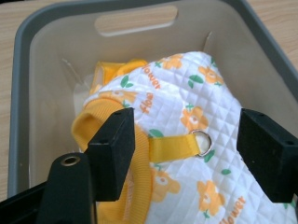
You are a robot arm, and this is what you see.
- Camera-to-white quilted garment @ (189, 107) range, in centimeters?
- 19.6 cm
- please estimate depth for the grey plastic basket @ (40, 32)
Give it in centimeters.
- 17.2 cm
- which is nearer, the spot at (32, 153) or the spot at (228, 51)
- the spot at (32, 153)
